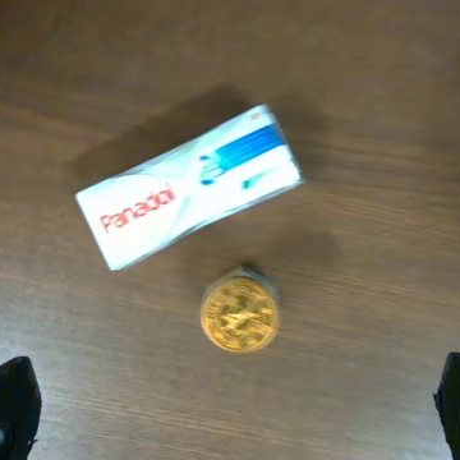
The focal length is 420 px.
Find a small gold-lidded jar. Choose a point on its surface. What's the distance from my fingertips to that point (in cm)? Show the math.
Where the fingertips would meet: at (239, 378), depth ~ 9.5 cm
Small gold-lidded jar: at (239, 300), depth ~ 21.5 cm
Forward = object depth - fingertip depth = 21.5 - 9.5 = 12.0 cm
Right of the fingertips ~ -0.1 cm
Down from the fingertips ~ 0.2 cm
Total distance = sqrt(forward**2 + right**2 + down**2) = sqrt(12.0**2 + (-0.1)**2 + 0.2**2) = 12.0 cm
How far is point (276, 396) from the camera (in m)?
0.27
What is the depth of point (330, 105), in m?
0.27
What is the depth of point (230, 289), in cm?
21.6
